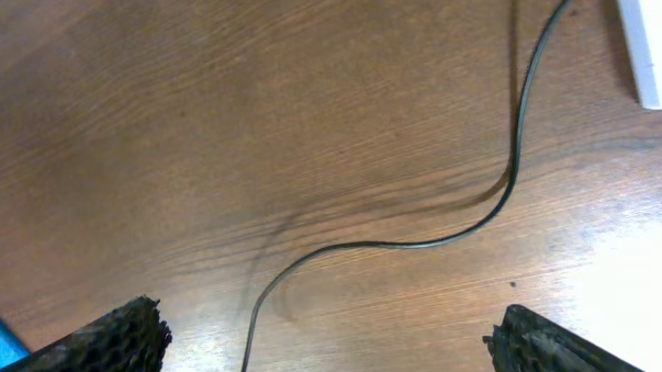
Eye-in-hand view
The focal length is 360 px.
does the spot at [193, 356] sit closer to the lens than the spot at [220, 125] does
Yes or no?
No.
What depth would a depth sensor at the camera report for the spot at [71, 284] in centimetres? Leave out the unit.
42.0
distance from camera to the spot at [234, 367] in centimetres? Leave out the unit.
37.7
Where along the depth axis is the spot at [132, 14], counting from the camera in centimetres? Leave out the unit.
32.6
Report the depth value at the spot at [363, 149]. Use centimetres. Leave out the unit.
29.2
Find the distance between the spot at [273, 365] and the camera. Use centimetres. Leave out the unit.
36.2
Let me check the distance from the spot at [273, 365] to the spot at [71, 284]. Use centimetres. Leave out the unit.
26.4
